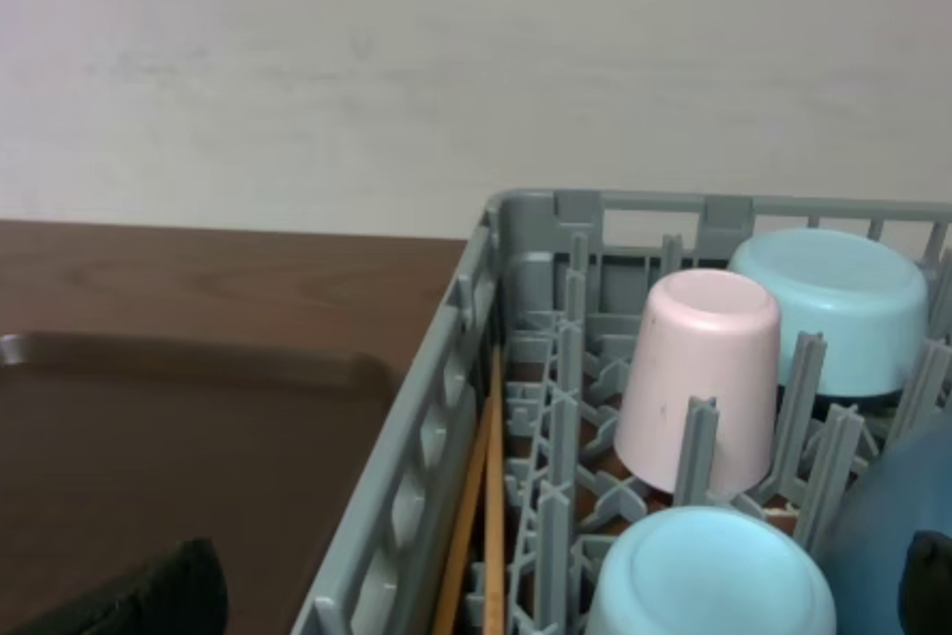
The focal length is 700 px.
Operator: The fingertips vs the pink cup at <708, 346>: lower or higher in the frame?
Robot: In the frame, the fingertips appear lower than the pink cup at <708, 346>.
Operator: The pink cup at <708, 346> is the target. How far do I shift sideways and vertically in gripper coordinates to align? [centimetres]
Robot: The in-plane displacement from the gripper axis to the pink cup at <708, 346> amounts to 6.5cm right and 4.9cm down.
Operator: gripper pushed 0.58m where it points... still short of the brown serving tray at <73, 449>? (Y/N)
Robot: N
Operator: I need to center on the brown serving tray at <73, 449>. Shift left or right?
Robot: In this image, the brown serving tray at <73, 449> sits on the gripper's left.
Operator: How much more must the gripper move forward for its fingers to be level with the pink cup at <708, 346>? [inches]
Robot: Along the gripper's pointing direction, the pink cup at <708, 346> lies ahead of the fingertips by 7.3in.
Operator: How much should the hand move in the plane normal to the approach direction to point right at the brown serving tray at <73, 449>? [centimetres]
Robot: To line the gripper up with the brown serving tray at <73, 449> in its own frame, it should move 25.6cm left and 13.7cm down.
